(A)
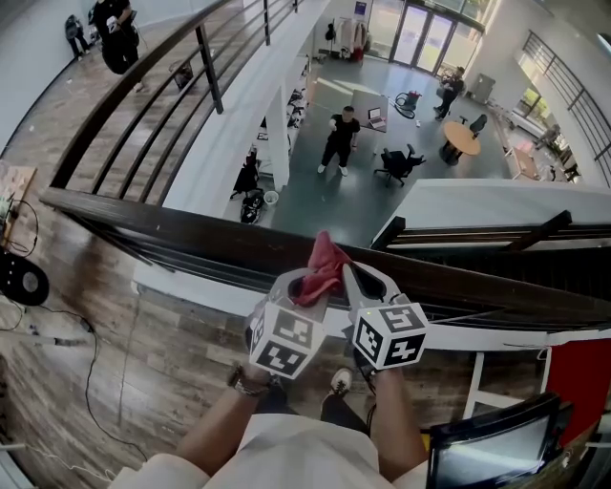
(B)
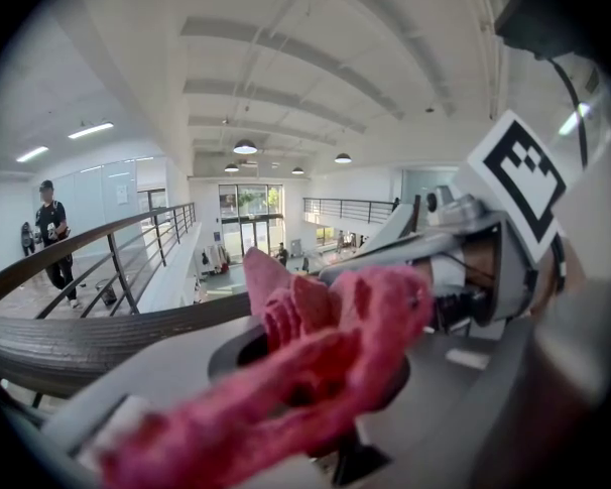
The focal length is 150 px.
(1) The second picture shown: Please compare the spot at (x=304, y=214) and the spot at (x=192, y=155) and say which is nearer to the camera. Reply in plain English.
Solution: Pretty sure it's the spot at (x=192, y=155).
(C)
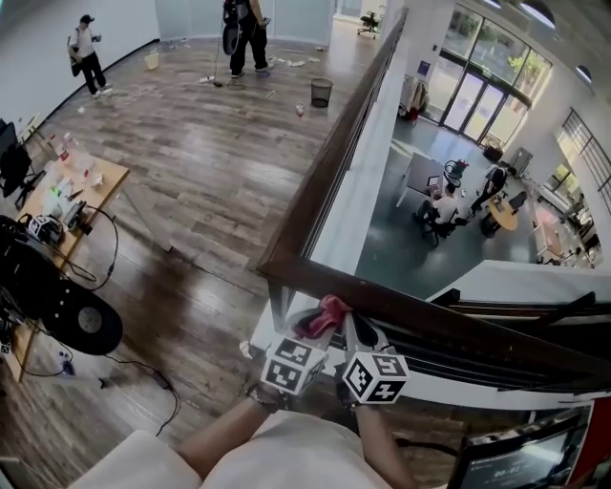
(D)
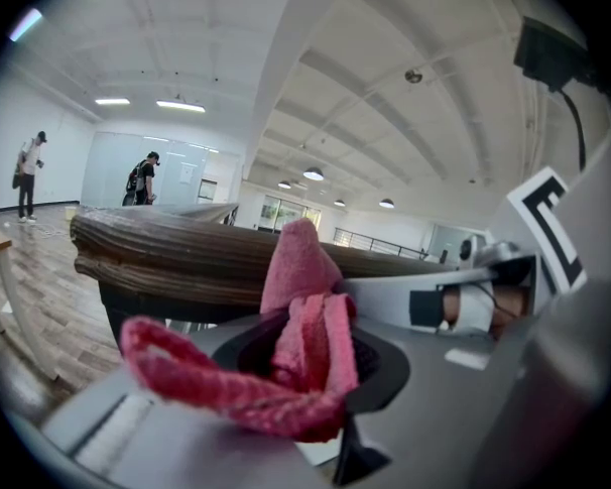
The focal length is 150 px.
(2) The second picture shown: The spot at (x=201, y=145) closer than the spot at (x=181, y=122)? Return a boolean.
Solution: false
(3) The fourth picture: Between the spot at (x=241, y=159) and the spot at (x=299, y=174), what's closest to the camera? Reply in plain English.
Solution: The spot at (x=241, y=159) is closer.
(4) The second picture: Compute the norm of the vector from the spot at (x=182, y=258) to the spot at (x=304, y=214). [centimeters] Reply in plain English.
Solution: ~681 cm
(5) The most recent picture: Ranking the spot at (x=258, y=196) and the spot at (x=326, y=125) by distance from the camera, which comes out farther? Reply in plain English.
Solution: The spot at (x=258, y=196) is further away.
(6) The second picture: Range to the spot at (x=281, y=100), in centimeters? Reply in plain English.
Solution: It's 269 cm away.
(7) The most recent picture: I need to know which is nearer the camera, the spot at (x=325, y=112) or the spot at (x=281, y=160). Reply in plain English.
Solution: Closer: the spot at (x=325, y=112)
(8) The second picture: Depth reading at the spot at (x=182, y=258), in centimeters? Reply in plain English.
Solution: Depth: 238 cm.
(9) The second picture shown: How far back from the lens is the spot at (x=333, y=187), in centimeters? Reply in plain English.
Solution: Looks like 644 cm.
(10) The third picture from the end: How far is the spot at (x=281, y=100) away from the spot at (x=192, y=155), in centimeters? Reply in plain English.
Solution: That's roughly 407 cm.
